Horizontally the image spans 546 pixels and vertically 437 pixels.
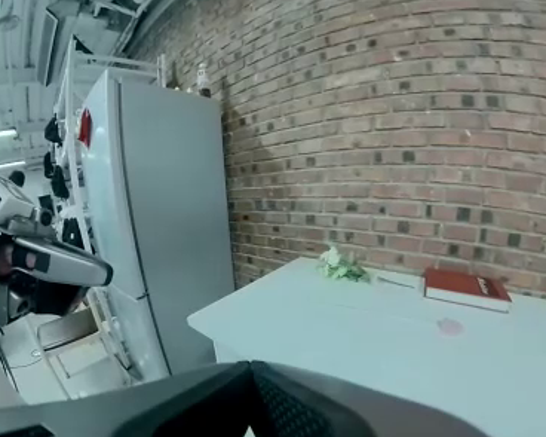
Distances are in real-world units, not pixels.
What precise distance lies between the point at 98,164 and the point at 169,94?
40.2cm

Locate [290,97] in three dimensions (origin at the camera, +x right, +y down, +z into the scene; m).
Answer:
(0.076, -0.514, 0.921)

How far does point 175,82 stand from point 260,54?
729 millimetres

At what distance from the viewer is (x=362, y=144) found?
785 mm

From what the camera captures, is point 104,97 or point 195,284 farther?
point 195,284

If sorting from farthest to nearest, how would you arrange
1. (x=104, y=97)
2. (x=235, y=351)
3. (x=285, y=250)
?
1. (x=285, y=250)
2. (x=104, y=97)
3. (x=235, y=351)

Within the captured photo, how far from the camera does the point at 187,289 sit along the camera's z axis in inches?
36.56

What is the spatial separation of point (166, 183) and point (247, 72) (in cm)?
66.9

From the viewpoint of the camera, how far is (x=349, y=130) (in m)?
0.803

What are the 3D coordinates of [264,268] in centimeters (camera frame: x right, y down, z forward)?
(-4.1, 25.5, 113.5)

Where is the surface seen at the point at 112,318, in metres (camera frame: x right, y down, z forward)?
(-0.954, 0.567, 1.049)

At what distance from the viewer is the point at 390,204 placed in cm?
75.3

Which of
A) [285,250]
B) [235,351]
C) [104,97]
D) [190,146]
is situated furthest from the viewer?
[285,250]

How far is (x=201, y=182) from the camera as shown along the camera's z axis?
992 mm

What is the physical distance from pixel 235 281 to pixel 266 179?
63.0 centimetres

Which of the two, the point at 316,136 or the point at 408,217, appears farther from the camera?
the point at 316,136

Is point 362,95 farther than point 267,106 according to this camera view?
No

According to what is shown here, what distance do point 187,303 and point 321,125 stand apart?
948 millimetres

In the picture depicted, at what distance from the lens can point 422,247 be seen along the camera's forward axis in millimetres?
702

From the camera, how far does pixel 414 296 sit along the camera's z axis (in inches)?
22.63

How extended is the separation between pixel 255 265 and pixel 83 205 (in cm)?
98.0

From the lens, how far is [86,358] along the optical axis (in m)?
1.095

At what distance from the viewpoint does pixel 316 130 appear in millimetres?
878
